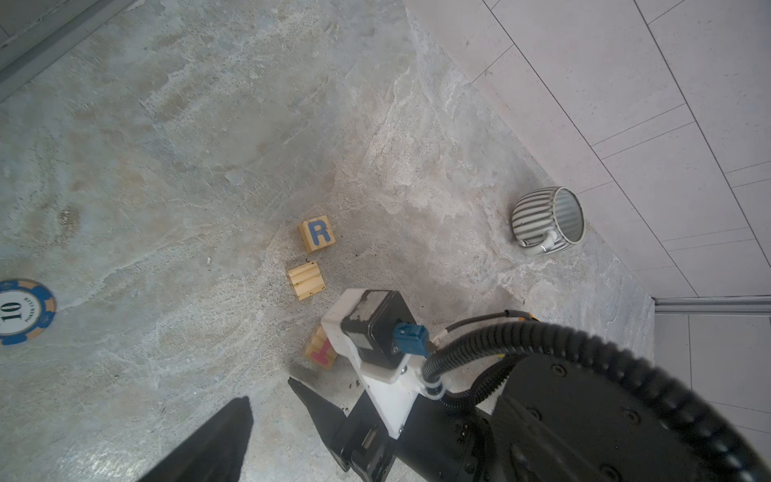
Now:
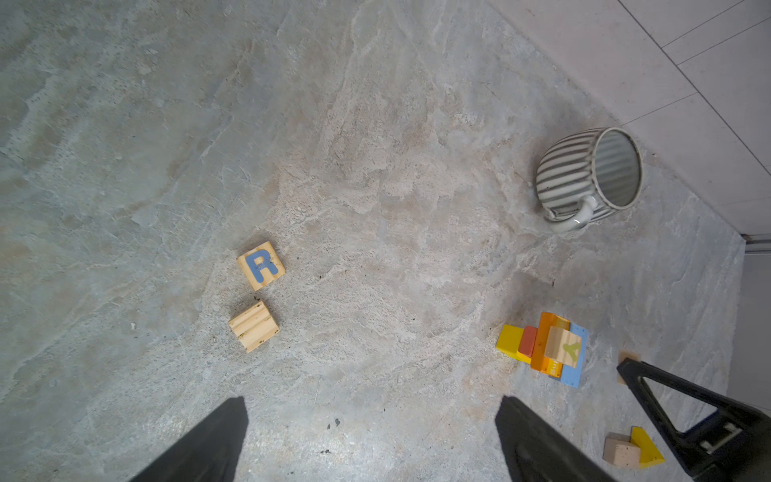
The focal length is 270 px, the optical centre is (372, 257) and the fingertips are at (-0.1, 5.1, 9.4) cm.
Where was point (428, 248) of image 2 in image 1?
[436, 251]
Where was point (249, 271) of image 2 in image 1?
[309, 234]
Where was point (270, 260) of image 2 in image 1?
[326, 230]
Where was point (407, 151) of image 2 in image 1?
[425, 177]
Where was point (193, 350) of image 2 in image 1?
[252, 292]
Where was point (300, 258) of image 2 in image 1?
[343, 237]
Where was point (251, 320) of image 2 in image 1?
[305, 273]
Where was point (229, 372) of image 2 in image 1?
[277, 318]
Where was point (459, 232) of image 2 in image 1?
[458, 245]
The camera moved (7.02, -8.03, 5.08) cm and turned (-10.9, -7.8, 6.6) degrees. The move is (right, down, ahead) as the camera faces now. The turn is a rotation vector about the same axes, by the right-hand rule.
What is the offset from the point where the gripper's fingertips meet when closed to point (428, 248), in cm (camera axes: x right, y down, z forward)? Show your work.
Same point in image 1: (436, 251)
Lens distortion: small
Without the rotation = (436, 251) rotated by (10.9, 7.8, -6.6) degrees = (474, 187)
Disparity in y = 187 - 248 = -61 px
Pixels from centre = 187 - 257 = -70 px
Depth = (focal length * move down - pixels from centre * move ahead) / disparity = (270 * (-8.03) - (-70) * 5.08) / (-61) = (-2168.1 - (-355.6)) / (-61) = -1812.5 / (-61) = 29.7 cm
Right of the camera = (x - centre x) * depth / focal length = (428 - 372) * 29.7 / 270 = 6.2 cm
Down from the camera = (y - centre y) * depth / focal length = (248 - 257) * 29.7 / 270 = -1.0 cm
Offset = (right, down, depth) - fingertips = (6.2, -1.0, 29.7) - (-0.1, 5.1, 9.4) = (6.3, -6.1, 20.3) cm
Between the fingers? no
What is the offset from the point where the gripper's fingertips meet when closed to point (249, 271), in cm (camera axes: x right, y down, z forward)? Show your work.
Same point in image 1: (309, 234)
Lens distortion: small
Without the rotation = (309, 234) rotated by (10.9, 7.8, -6.6) degrees = (340, 187)
Disparity in x = 340 - 249 = 91 px
Pixels from centre = 340 - 372 = -32 px
Depth = (focal length * move right - pixels from centre * move ahead) / disparity = (270 * 7.02 - (-32) * 5.08) / 91 = (1895.4 - (-162.56)) / 91 = 2057.96 / 91 = 22.6 cm
Right of the camera = (x - centre x) * depth / focal length = (249 - 372) * 22.6 / 270 = -10.3 cm
Down from the camera = (y - centre y) * depth / focal length = (271 - 257) * 22.6 / 270 = 1.2 cm
Offset = (right, down, depth) - fingertips = (-10.3, 1.2, 22.6) - (-0.1, 5.1, 9.4) = (-10.2, -3.9, 13.2) cm
Between the fingers? no
